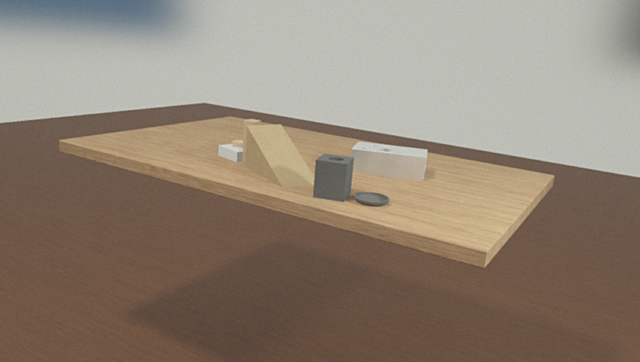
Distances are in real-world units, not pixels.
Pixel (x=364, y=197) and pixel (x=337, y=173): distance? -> About 3.2 inches
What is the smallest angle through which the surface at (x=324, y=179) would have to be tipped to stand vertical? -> About 0°
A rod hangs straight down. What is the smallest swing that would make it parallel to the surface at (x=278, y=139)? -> About 61°
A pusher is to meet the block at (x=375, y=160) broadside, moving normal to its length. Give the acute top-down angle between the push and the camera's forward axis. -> About 13°
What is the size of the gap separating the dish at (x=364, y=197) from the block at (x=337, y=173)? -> About 0.6 inches
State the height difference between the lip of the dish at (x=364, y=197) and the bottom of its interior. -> About 0.3 inches
